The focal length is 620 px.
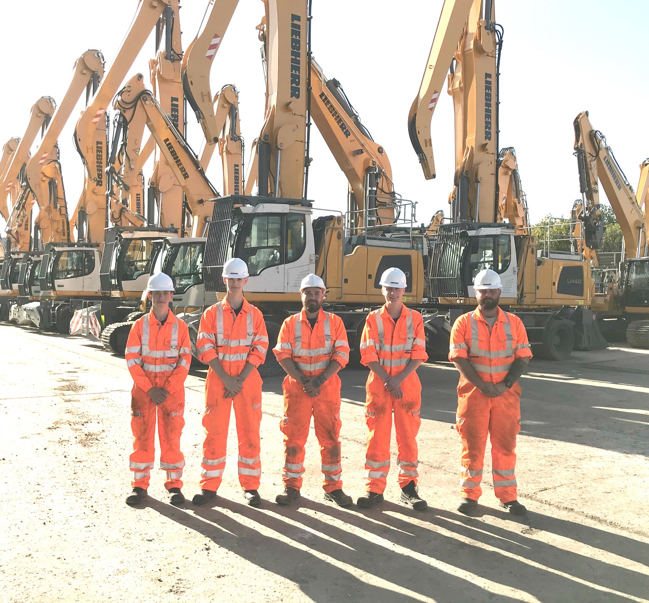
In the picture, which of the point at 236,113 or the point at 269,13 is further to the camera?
the point at 236,113

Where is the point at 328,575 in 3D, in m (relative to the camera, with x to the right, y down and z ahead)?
(0.02, 1.64, 3.69)

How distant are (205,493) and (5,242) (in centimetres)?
3142

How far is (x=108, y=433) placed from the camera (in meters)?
7.07

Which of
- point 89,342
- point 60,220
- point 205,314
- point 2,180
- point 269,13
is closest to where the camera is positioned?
point 205,314

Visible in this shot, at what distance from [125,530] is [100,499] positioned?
71cm

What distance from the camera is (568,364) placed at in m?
14.2

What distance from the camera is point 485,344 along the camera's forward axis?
15.7ft

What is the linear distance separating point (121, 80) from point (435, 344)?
14.8 m

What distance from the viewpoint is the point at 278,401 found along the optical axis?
29.7 feet

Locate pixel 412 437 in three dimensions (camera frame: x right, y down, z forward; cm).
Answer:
(70, 108, 491)

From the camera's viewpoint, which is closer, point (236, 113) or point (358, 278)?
point (358, 278)

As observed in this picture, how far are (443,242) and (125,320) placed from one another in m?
7.80

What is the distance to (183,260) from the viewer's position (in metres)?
14.2

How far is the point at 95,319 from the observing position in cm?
1628

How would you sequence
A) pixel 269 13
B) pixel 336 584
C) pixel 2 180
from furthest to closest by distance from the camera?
pixel 2 180 → pixel 269 13 → pixel 336 584

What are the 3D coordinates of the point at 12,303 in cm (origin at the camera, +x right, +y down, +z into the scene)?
(-1340, 8, 2656)

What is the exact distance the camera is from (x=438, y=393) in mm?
10039

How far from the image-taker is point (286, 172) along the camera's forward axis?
11.9 m

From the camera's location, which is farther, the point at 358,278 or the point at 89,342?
the point at 89,342

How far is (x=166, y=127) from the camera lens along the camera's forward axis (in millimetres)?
17531

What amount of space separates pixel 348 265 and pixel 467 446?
297 inches

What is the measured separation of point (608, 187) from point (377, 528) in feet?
59.0
